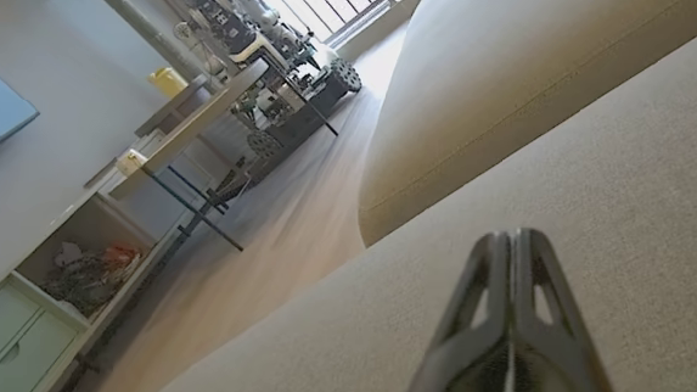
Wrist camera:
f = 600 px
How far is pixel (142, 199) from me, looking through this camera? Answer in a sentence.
The camera is 10 ft from pixel (142, 199).
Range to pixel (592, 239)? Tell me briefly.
1 ft, roughly.
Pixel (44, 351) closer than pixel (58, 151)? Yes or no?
yes
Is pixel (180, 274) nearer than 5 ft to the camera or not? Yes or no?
no
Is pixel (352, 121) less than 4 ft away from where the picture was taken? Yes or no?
no
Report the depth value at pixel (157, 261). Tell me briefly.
Estimated at 10 ft.
